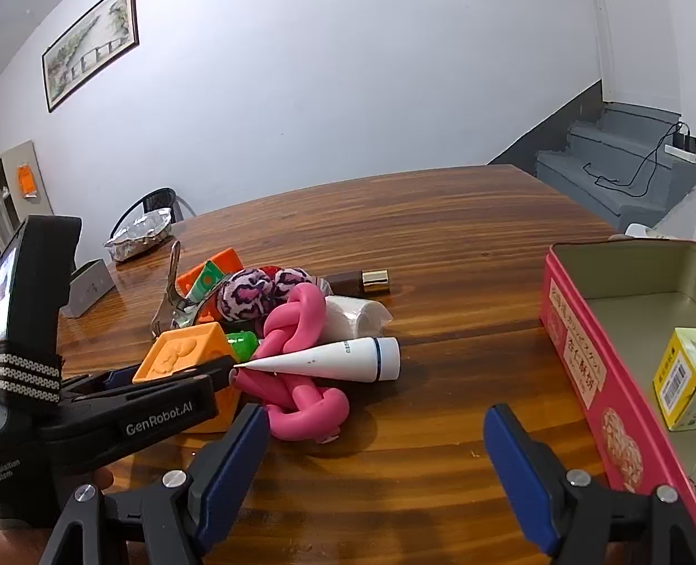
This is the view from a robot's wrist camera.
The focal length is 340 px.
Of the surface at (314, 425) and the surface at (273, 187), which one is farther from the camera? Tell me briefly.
I think the surface at (273, 187).
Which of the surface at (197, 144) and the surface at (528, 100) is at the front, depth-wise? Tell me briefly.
The closer one is the surface at (528, 100).
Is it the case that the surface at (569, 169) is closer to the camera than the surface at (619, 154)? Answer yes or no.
no
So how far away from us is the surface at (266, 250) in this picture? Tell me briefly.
The depth is 0.47 m.
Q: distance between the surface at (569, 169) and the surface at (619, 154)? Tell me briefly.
Around 0.29 m.
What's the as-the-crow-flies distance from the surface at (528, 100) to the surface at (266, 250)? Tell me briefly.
Estimated: 1.77 m.
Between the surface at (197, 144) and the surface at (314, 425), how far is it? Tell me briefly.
Around 2.15 m, point to point.
